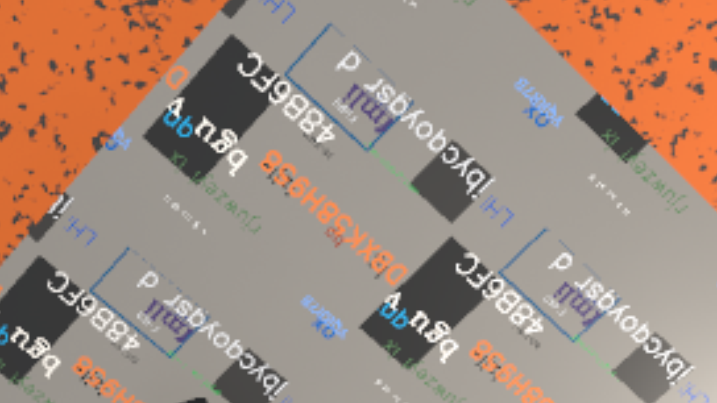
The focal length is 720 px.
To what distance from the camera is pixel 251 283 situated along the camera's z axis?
0.569ft

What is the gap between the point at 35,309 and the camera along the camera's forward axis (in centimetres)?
16.6

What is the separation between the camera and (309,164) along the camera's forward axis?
6.67 inches

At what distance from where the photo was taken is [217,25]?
0.159m

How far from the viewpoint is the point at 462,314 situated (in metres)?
0.183

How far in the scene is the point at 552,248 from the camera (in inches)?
7.20
